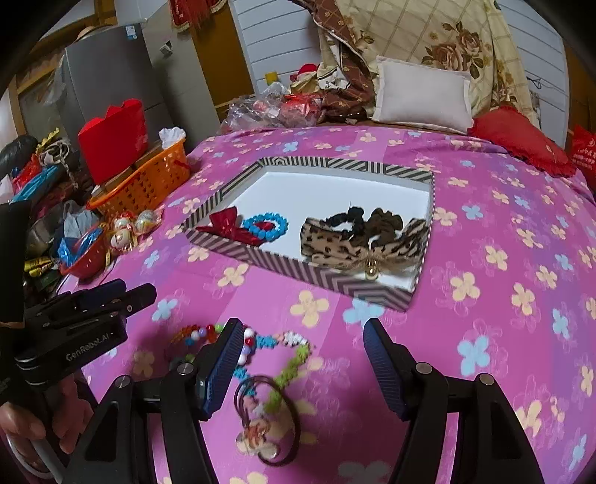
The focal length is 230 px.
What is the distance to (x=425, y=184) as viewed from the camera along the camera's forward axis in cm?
30.0

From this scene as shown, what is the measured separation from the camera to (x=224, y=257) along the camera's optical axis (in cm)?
30.1

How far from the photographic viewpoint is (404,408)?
61 millimetres

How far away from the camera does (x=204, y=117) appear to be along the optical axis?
49.64 inches

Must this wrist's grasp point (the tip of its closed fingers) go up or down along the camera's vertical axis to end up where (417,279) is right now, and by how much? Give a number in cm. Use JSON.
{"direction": "up", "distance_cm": 2.5}

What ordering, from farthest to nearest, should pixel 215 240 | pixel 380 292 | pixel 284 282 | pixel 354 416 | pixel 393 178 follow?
1. pixel 393 178
2. pixel 215 240
3. pixel 284 282
4. pixel 380 292
5. pixel 354 416

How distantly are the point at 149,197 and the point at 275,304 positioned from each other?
0.479 meters

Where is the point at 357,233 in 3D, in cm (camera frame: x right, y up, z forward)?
(6.5, 3.5, 25.1)

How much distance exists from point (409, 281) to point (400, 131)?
0.499 meters

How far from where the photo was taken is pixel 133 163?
0.428m

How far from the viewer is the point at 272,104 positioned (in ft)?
2.707

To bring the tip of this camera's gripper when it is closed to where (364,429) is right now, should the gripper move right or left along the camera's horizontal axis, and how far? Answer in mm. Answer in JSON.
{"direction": "right", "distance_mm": 47}

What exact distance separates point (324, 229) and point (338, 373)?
5.25 inches

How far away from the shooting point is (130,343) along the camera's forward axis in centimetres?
22.9

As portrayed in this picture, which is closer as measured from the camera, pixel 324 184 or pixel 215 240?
pixel 215 240

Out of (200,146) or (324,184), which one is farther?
(200,146)

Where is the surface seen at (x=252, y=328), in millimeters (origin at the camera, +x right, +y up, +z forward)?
(-47, -63, 218)

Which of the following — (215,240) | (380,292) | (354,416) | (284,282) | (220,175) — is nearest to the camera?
(354,416)

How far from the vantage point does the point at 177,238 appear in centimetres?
36.5

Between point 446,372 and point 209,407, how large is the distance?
0.585 feet

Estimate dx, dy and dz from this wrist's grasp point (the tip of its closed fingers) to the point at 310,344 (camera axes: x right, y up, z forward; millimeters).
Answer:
(9, -35, 66)

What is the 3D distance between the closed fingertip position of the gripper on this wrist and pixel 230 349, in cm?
4.7

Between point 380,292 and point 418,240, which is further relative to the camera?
point 418,240

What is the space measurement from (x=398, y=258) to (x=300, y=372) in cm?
14.0

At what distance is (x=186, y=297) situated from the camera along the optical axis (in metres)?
0.264

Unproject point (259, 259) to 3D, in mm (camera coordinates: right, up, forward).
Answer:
(-46, 6, 254)

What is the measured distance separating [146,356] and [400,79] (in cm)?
112.3
